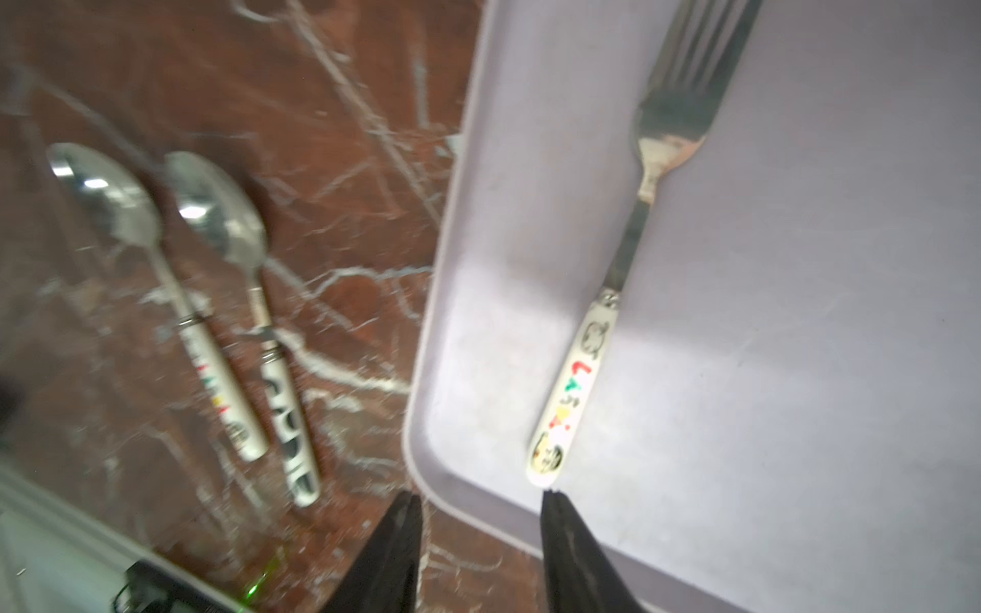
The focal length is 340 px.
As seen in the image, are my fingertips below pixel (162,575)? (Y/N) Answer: N
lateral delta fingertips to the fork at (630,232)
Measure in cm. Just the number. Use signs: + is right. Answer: 5.3
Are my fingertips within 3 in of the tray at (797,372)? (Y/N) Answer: N
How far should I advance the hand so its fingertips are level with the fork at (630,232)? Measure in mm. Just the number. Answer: 62
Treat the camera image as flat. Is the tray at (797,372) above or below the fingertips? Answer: above
